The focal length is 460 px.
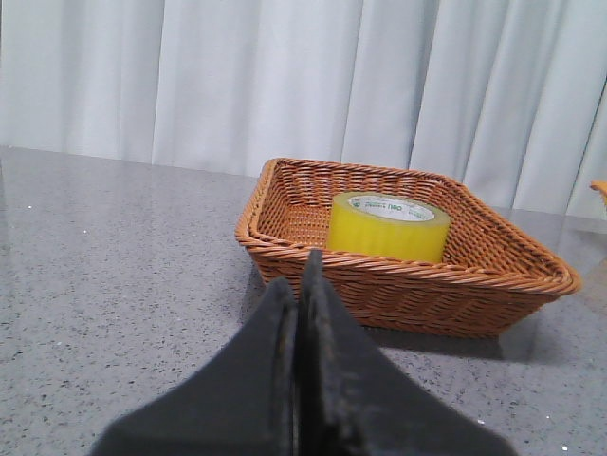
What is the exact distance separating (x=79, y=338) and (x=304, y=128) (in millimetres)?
539

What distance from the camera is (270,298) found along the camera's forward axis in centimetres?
10.3

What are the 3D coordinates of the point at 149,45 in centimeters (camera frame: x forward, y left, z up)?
(72.6, 24.0, 25.0)

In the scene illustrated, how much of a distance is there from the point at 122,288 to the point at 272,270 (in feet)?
0.423

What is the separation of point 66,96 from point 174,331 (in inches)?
23.19

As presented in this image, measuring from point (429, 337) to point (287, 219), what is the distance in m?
0.235

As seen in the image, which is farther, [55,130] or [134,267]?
[55,130]

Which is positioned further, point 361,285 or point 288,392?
point 361,285

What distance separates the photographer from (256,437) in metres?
0.053

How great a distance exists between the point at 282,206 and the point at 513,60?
18.26 inches

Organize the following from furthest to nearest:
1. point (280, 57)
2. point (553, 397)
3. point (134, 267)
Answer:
point (280, 57), point (134, 267), point (553, 397)

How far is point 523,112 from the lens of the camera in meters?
0.774

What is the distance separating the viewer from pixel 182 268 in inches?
16.13

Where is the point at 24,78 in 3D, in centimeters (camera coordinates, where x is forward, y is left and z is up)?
(74.2, 44.3, 20.3)

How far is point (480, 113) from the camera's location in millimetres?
759

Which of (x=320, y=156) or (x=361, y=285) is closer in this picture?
(x=361, y=285)

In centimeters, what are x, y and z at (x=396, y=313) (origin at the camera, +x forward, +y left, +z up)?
(32.9, -6.5, -7.5)

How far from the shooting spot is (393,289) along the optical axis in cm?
30.9

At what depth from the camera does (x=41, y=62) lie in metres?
0.735

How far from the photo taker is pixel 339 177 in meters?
0.612

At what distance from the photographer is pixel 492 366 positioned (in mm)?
321

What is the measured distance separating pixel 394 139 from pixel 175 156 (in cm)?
36.6

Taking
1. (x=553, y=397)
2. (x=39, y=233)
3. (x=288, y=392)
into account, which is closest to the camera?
(x=288, y=392)
